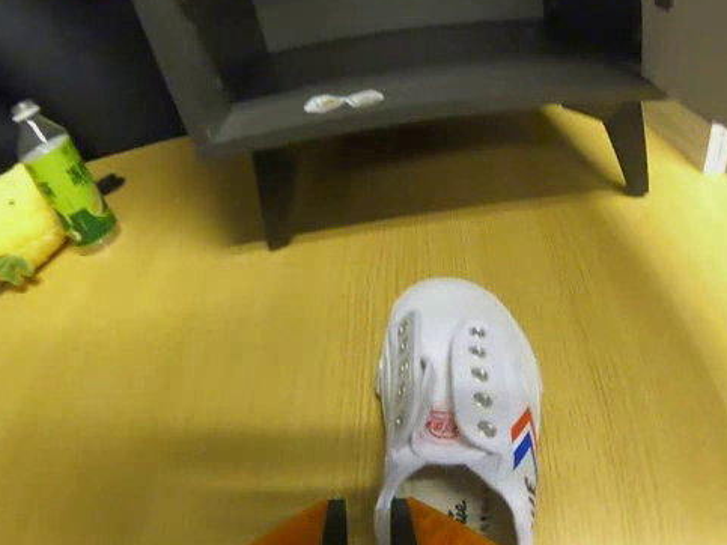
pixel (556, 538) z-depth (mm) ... 195
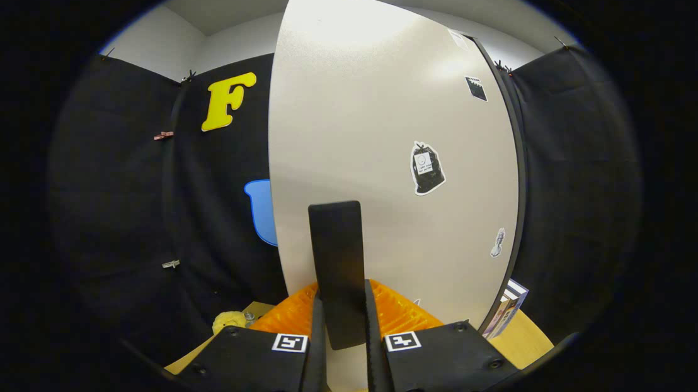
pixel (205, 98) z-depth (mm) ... 691
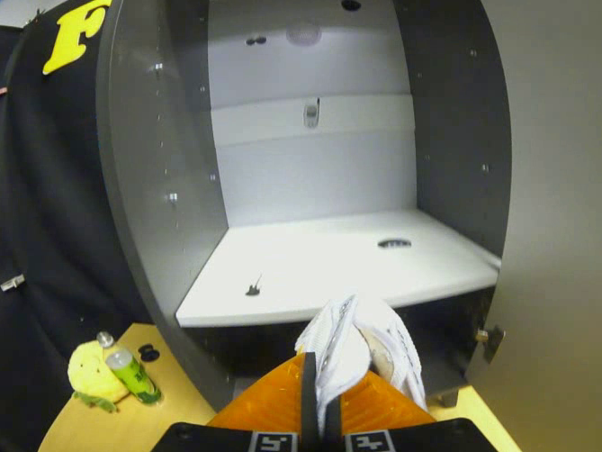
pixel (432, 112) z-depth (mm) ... 385
